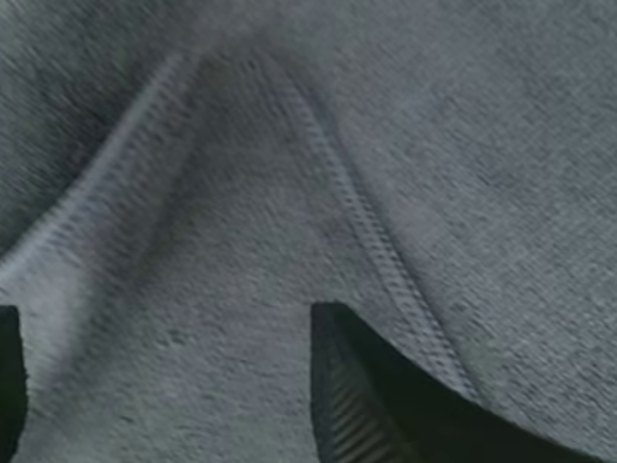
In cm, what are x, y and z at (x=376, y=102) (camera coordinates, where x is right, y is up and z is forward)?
(1.7, 3.2, 16.5)

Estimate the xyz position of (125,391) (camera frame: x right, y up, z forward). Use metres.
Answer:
(-0.052, -0.045, 0.189)

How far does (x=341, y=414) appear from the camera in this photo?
0.098m

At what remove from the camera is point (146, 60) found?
16.7 centimetres

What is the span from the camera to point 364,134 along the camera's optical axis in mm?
167

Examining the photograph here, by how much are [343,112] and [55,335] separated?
9.7 cm

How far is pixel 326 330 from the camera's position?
0.109m

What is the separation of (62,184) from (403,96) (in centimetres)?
8.9

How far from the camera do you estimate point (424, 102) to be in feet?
0.538

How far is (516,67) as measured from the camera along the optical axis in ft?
0.526

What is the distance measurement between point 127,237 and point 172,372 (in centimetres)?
4.1

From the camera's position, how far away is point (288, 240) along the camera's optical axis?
173 mm

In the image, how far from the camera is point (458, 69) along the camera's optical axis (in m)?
0.162

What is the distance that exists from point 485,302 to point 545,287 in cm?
1.4

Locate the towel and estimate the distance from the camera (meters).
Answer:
[449,14], 0.160 meters

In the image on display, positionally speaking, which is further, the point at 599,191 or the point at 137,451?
the point at 137,451

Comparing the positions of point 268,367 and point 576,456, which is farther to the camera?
point 268,367

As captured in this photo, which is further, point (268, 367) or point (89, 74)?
point (268, 367)
